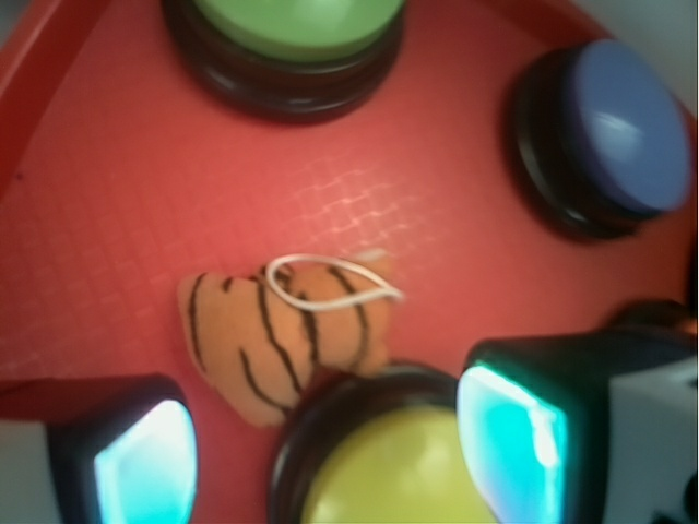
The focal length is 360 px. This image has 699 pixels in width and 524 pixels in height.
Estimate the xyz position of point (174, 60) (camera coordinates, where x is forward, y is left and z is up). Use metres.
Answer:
(0.119, 0.054, 0.071)

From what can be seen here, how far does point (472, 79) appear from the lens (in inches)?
5.74

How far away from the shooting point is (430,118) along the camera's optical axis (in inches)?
5.51

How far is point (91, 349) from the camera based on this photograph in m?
0.109

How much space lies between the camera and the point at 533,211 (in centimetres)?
14.8

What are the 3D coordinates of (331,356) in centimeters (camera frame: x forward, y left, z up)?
(9.4, 0.0, -2.3)

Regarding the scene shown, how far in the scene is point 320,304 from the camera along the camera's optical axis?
0.090 m

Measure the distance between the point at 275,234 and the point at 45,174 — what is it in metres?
0.077

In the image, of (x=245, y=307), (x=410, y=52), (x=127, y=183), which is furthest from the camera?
(x=410, y=52)

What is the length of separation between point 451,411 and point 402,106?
0.360ft

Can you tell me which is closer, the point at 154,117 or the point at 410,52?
the point at 154,117

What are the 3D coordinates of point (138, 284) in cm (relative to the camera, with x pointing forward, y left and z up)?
(11.3, 6.2, -0.5)

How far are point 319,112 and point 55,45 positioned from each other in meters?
0.088

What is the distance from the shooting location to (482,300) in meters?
0.139

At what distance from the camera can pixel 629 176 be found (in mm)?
124

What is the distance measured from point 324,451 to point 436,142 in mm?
116

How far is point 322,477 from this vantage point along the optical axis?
93 millimetres

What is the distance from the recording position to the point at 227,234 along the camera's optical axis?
12.0 cm

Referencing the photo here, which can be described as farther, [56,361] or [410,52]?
[410,52]

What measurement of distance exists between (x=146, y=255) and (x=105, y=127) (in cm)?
4.5

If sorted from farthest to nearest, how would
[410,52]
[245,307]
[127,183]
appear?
[410,52] > [127,183] > [245,307]

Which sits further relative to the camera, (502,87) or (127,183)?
(502,87)

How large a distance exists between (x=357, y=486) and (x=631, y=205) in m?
0.137
